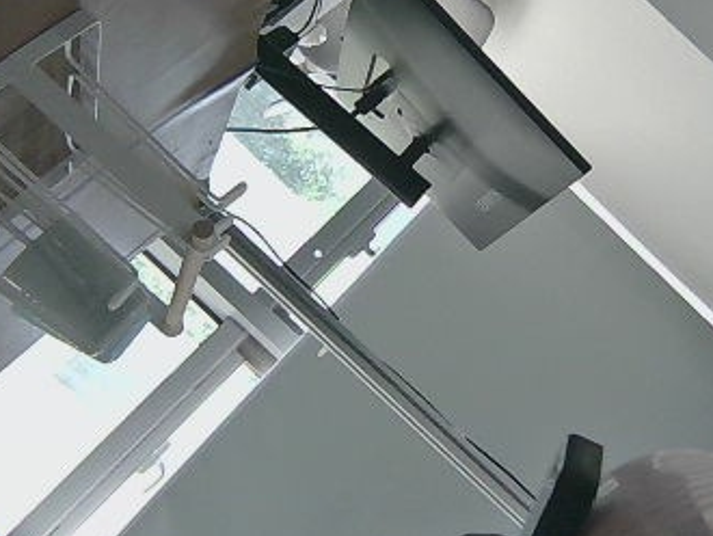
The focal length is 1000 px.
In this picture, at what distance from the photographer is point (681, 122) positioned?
244.0 cm

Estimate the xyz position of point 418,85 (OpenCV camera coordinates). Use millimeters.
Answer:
(70, -208, 1132)

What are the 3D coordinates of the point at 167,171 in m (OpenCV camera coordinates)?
(-0.121, -0.062, 0.660)

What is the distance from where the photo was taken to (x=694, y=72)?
7.523ft

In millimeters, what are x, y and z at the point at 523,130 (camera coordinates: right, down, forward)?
(171, -140, 1010)

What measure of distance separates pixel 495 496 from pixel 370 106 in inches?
21.83

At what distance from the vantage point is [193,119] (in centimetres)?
109.4

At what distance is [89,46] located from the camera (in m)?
0.736

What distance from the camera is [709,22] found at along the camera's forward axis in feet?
7.376

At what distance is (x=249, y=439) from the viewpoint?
2.516 m

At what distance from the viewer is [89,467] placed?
262.0 cm

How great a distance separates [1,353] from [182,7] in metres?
0.581

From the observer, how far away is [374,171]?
1.231m

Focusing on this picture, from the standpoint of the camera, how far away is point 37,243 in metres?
0.712
